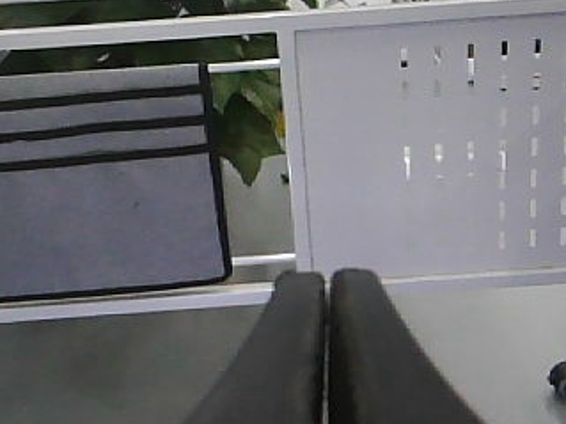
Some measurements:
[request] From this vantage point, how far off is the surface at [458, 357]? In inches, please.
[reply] approx. 65.6 in
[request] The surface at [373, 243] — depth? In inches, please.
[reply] approx. 44.3 in
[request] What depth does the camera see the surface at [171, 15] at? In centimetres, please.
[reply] approx. 105.6 cm
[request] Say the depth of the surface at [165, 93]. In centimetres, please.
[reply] approx. 101.9 cm
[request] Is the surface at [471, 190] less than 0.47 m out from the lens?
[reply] no
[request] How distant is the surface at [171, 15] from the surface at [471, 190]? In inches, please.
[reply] approx. 16.9 in
